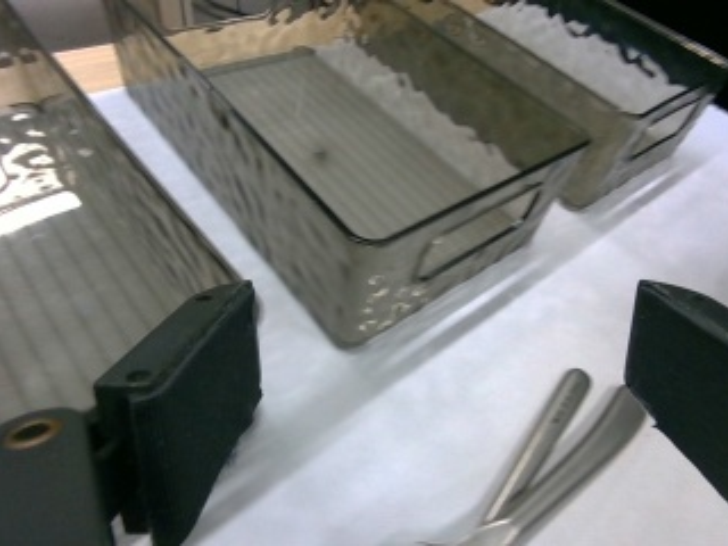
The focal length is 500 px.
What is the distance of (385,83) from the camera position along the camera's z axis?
1.170 ft

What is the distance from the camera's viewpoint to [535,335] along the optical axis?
255mm

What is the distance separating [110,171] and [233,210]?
6.1cm

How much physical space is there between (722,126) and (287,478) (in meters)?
0.490

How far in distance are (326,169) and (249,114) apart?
0.238 feet

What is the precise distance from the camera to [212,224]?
0.277 meters

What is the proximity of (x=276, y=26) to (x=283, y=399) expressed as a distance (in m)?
0.301

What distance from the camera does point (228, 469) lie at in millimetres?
196

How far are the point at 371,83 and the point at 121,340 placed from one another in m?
0.249

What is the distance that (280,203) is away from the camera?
217 millimetres

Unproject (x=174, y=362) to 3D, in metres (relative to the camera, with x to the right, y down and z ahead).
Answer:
(-0.026, 0.012, 0.070)

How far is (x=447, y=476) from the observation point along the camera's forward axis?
8.01 inches

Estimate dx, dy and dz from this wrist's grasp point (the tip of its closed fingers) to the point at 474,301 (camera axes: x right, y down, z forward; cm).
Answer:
(4.1, 0.8, 15.3)

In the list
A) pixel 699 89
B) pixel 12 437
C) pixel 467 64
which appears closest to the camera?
pixel 12 437

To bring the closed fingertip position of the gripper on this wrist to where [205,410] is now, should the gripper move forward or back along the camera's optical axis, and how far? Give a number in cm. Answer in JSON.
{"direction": "back", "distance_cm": 3.6}

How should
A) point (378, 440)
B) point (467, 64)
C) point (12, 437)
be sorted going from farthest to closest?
point (467, 64) > point (378, 440) > point (12, 437)

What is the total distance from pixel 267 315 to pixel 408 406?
81 millimetres

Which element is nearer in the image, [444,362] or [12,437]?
[12,437]

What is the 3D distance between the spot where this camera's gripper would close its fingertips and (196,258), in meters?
0.104

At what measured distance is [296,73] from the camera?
38.5 centimetres

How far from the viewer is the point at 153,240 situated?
223mm

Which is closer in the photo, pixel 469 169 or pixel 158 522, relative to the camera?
pixel 158 522

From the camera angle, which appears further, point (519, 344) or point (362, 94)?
point (362, 94)

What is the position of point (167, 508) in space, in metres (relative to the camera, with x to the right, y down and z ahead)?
(-0.026, 0.032, 0.069)

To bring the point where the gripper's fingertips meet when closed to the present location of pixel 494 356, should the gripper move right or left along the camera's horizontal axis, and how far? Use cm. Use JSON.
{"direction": "right", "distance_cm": 4.7}

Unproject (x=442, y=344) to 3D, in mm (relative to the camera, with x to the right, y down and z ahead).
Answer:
(40, 36, 245)

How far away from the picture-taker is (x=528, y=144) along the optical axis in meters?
0.276
